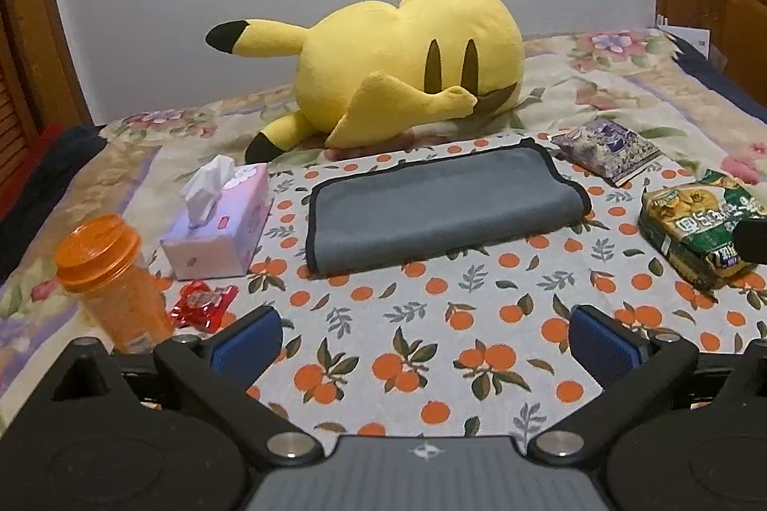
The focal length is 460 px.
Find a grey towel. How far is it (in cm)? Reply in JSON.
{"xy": [437, 207], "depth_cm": 50.0}
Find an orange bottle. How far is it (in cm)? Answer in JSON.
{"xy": [109, 280], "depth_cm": 27.7}
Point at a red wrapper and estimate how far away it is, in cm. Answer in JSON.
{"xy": [204, 302], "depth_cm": 39.9}
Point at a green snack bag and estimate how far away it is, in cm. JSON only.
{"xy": [700, 228], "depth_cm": 38.1}
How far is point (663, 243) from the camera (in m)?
0.406
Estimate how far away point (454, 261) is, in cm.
44.6
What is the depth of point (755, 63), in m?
1.232
